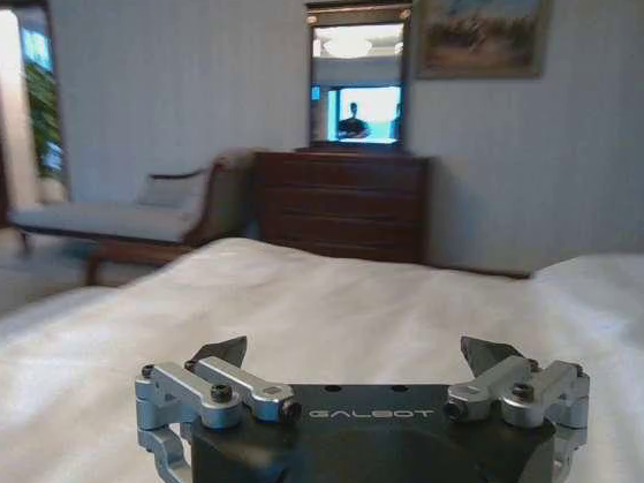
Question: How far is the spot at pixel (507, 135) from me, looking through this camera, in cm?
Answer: Approx. 294.5cm

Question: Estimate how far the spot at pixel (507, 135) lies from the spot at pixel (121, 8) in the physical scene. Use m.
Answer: Approx. 3.134m

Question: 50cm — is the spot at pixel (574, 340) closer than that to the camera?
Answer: No

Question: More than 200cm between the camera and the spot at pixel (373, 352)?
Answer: No

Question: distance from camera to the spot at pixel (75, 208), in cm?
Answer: Approx. 350.8cm

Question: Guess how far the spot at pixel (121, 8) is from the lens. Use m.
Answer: Approx. 3.619m

